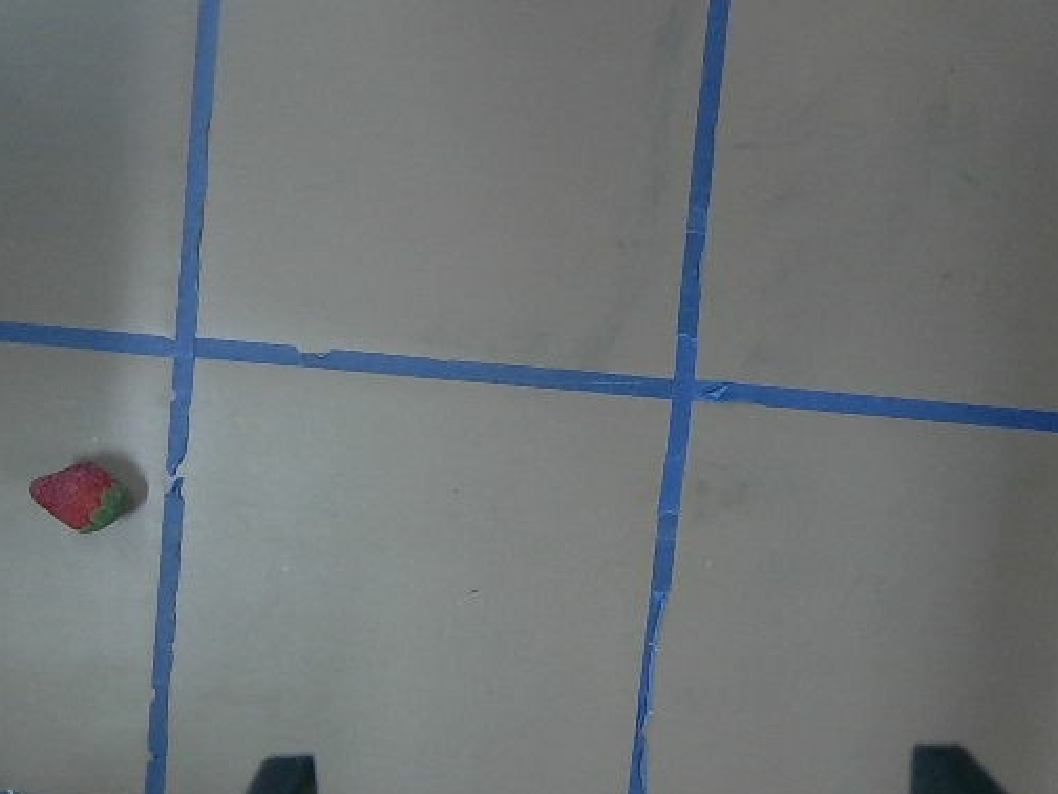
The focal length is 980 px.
The real-world width of the strawberry is close to 3 cm.
